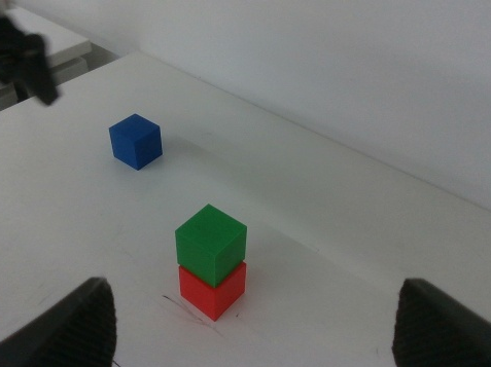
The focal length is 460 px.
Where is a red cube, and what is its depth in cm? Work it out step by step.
Location: (209, 298)
Edges: (181, 294), (244, 290)
Apparent size = sqrt((244 - 181)^2 + (294 - 290)^2) = 63 px
Actual size: about 6.9 cm
Depth = focal length * actual size / apparent size = 460 * 6.9 / 63 = 50.4 cm
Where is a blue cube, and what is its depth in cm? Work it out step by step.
Location: (136, 132)
Edges: (113, 154), (159, 129)
Apparent size = sqrt((159 - 113)^2 + (154 - 129)^2) = 52 px
Actual size: about 7.6 cm
Depth = focal length * actual size / apparent size = 460 * 7.6 / 52 = 67.2 cm
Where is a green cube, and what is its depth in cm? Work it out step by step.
Location: (211, 235)
Edges: (186, 268), (235, 220)
Apparent size = sqrt((235 - 186)^2 + (268 - 220)^2) = 69 px
Actual size: about 7.0 cm
Depth = focal length * actual size / apparent size = 460 * 7.0 / 69 = 46.7 cm
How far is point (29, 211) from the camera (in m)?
0.606
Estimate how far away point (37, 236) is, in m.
0.575
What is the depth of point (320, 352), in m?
0.477
